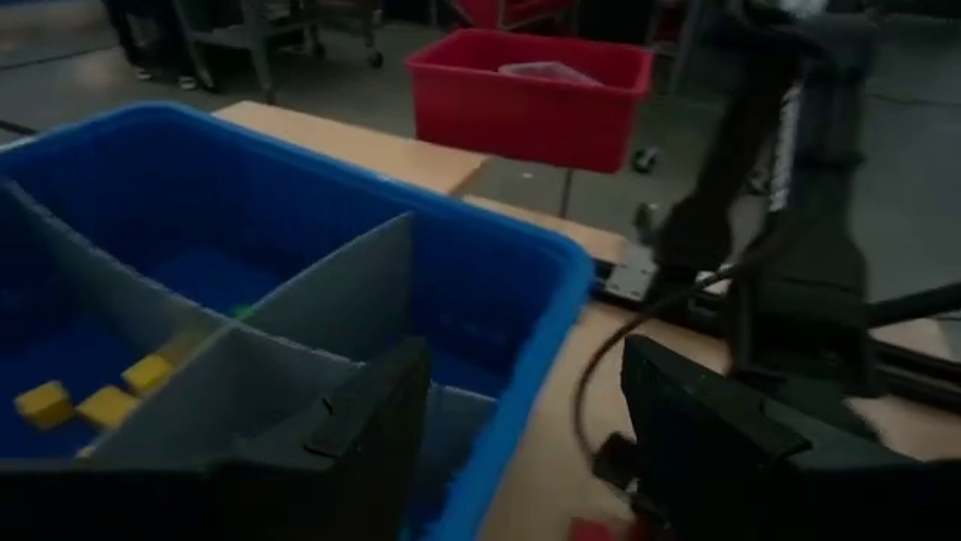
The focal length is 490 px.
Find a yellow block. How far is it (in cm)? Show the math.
Position in the image: (45, 408)
Endpoints: (35, 387), (54, 426)
Size in the image = √((54 - 35)² + (426 - 387)²) = 43 px
Actual size ≈ 4.2 cm
Depth = focal length × actual size / size in the image = 490 × 4.2 / 43 = 47.9 cm
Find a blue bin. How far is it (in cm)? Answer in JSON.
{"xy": [215, 205], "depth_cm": 63.3}
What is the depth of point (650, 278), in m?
0.697
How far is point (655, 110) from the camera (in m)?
3.450
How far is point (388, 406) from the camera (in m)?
0.075
